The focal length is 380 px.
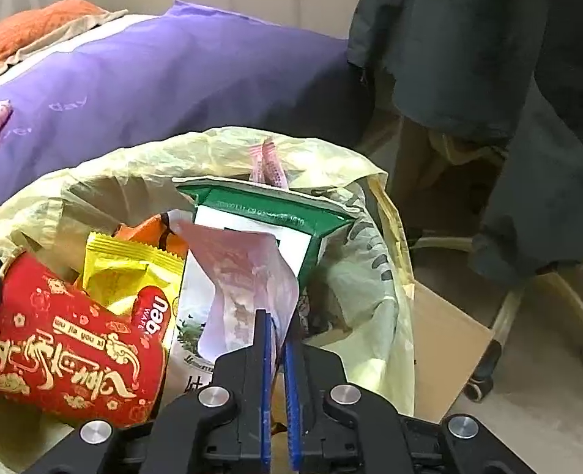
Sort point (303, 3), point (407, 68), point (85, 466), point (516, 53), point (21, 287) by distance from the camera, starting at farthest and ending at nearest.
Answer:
point (303, 3) > point (407, 68) > point (516, 53) > point (21, 287) > point (85, 466)

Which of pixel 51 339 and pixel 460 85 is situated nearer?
pixel 51 339

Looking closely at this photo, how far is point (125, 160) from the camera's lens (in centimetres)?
22.0

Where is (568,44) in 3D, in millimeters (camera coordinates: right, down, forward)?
(247, -165, 233)

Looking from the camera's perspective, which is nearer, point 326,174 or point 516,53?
point 326,174

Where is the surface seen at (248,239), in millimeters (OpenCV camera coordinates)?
(-15, 1, 135)

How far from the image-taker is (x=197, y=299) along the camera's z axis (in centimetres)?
16.5

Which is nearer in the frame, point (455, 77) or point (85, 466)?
point (85, 466)

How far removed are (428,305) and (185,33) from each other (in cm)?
63.4

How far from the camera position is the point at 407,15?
0.410 m

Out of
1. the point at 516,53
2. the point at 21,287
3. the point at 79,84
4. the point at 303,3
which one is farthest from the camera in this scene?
the point at 303,3

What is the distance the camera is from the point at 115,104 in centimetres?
40.7

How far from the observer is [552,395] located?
609mm

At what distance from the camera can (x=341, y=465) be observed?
0.069 meters

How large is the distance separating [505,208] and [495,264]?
0.244 feet

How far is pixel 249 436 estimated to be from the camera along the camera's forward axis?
0.234 feet

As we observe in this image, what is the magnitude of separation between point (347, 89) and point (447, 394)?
43.4 cm

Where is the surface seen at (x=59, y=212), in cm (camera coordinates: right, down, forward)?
(-14.2, -1.4, 20.0)

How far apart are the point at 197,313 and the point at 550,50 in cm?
35.8

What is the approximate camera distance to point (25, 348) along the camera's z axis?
0.400 ft

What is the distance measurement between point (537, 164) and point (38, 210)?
15.90 inches

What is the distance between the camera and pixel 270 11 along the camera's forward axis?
68.0 centimetres

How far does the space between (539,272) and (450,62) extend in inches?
10.15
